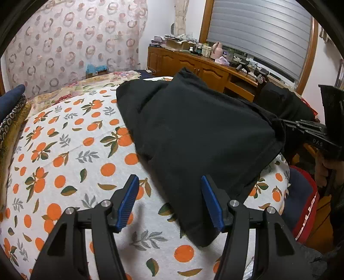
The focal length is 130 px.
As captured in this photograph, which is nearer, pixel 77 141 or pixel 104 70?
pixel 77 141

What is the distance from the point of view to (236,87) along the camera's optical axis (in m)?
1.018

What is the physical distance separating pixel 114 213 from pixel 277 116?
73.7 cm

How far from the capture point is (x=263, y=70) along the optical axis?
87.3 centimetres

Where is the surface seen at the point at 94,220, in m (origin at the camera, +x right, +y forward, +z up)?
(-0.043, 0.055, -0.043)

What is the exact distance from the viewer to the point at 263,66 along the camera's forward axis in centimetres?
102.8

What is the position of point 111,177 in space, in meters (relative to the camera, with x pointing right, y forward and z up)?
(-0.076, 0.154, -0.044)

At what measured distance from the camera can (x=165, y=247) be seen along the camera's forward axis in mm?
106

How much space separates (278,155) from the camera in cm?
22.5

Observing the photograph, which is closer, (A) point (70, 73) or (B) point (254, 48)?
(B) point (254, 48)

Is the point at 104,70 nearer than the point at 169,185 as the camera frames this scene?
No

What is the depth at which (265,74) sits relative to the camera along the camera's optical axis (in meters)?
0.838

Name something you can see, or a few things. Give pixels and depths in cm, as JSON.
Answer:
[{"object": "orange-print sheet", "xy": [64, 155], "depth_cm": 16.0}, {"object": "garment", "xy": [193, 133], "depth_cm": 17.0}]

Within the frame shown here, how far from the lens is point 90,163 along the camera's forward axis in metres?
0.162

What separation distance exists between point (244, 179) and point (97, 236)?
6.53 inches

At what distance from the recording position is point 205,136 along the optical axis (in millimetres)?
167

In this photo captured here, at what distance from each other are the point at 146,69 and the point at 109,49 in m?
0.784

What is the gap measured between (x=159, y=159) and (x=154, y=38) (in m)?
2.221
